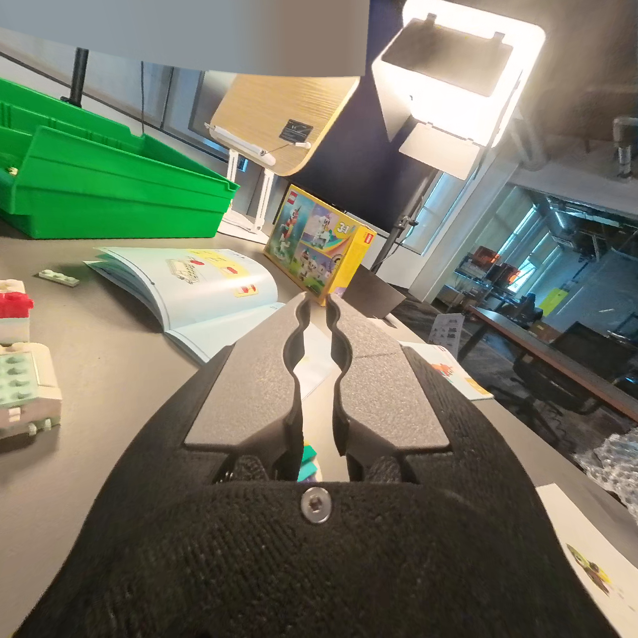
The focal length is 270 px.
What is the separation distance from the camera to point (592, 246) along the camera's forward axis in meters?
4.958

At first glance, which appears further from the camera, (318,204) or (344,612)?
(318,204)

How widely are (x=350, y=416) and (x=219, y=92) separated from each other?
161.3cm

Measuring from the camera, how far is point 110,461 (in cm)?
13.5

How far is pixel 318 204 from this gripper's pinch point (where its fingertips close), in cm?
34.3

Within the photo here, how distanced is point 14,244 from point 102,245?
71 mm

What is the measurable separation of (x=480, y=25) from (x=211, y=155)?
2.784 meters

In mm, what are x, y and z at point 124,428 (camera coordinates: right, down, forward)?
(-109, 61, 151)

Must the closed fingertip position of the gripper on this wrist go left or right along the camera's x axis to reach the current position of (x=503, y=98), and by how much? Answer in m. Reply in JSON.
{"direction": "right", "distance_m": 0.257}

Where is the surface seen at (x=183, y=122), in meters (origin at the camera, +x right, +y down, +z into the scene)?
(-1.182, -1.719, 2.337)

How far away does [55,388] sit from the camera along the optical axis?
13.3 cm

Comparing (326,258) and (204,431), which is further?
(326,258)

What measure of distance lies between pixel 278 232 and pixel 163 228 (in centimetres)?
19.9

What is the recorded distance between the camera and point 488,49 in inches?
14.33

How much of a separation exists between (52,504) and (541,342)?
2.846m

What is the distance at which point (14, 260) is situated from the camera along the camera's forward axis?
22.1 centimetres

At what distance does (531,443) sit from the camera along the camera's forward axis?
36.4cm

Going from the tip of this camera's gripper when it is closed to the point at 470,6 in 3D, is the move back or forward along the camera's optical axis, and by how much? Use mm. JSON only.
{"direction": "forward", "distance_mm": 210}

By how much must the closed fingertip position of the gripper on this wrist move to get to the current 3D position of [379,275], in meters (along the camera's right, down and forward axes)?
(1.083, -0.761, 4.628)

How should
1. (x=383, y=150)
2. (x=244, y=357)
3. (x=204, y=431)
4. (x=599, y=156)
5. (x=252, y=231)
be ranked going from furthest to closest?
(x=599, y=156), (x=383, y=150), (x=252, y=231), (x=244, y=357), (x=204, y=431)

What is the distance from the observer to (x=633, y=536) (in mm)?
285

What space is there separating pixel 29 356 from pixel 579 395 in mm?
2887

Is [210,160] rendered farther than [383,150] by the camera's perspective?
Yes

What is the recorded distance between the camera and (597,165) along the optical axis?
11.916ft

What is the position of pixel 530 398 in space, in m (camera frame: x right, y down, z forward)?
(1.905, 0.717, 2.411)

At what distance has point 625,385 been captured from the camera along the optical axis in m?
4.004

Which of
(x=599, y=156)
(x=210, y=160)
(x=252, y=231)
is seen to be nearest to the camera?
(x=252, y=231)
